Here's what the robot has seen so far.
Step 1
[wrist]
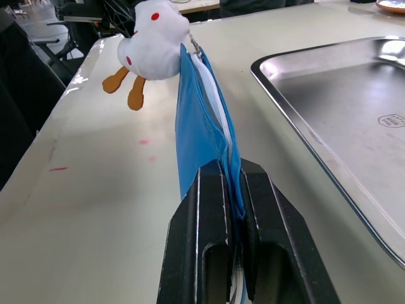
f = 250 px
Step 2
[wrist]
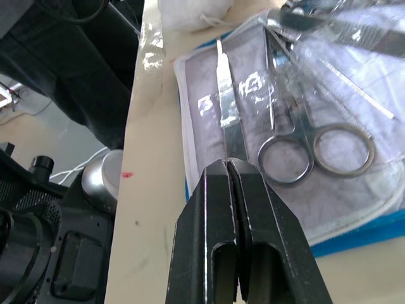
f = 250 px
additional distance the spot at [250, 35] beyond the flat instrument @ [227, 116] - 33 mm
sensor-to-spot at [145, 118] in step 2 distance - 177 mm
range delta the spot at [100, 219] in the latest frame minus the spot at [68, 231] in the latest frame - 44 mm
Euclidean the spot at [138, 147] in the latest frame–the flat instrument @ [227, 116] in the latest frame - 65 mm
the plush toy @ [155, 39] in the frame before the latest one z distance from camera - 195 mm
